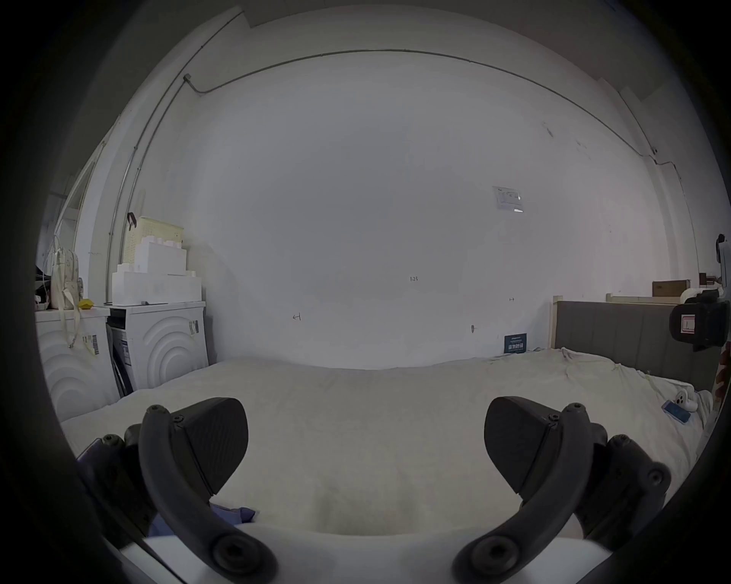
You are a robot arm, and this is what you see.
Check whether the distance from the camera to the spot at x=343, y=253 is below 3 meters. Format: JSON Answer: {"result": true}
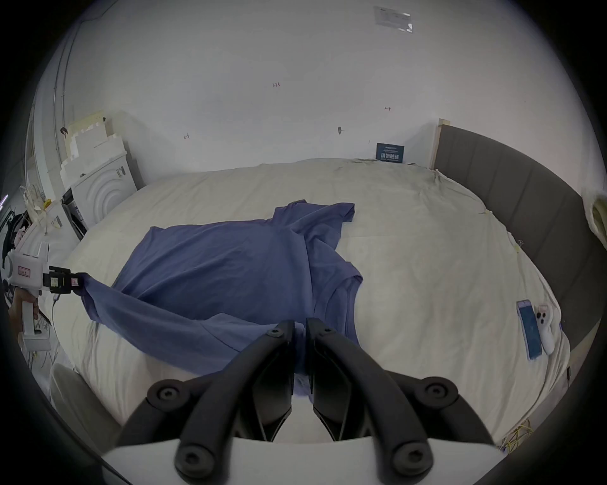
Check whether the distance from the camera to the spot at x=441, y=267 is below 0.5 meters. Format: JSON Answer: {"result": true}
